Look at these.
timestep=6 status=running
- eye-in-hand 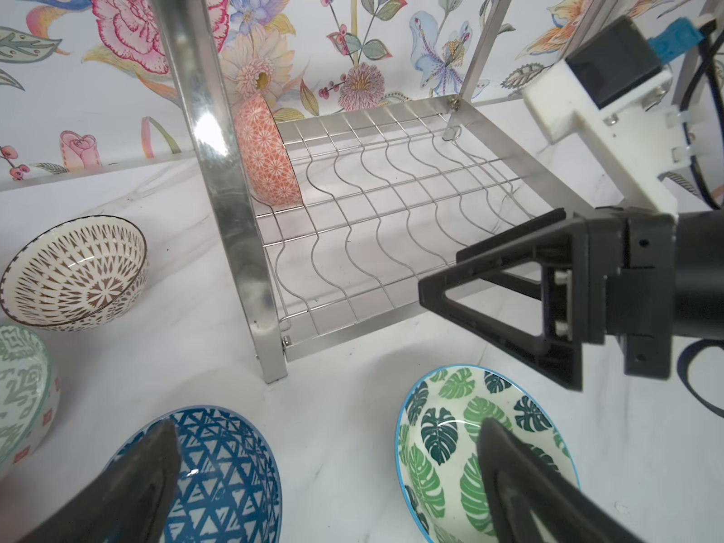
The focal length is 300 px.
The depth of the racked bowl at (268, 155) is 27.5 centimetres.
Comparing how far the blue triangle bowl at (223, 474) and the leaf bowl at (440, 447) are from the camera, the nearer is the blue triangle bowl.
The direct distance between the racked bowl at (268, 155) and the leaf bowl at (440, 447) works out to 28.1 centimetres.
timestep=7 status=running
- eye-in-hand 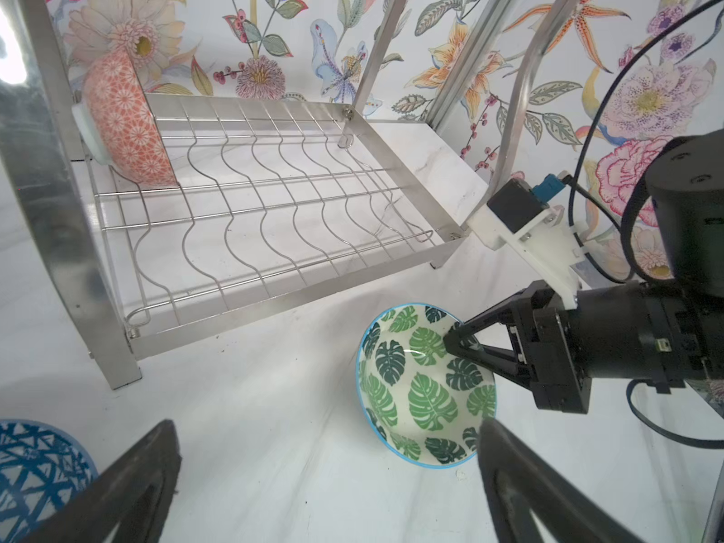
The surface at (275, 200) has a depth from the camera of 39.3 centimetres.
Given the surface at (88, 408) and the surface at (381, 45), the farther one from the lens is the surface at (381, 45).
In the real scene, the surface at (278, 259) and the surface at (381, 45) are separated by 32.3 centimetres, point to point.
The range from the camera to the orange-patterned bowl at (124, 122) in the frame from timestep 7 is 22.0 centimetres.
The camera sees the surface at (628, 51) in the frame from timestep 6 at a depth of 14.7 centimetres.
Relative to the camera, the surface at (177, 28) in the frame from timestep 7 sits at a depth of 38.6 centimetres.
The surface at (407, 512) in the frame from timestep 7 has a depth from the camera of 25.7 centimetres.
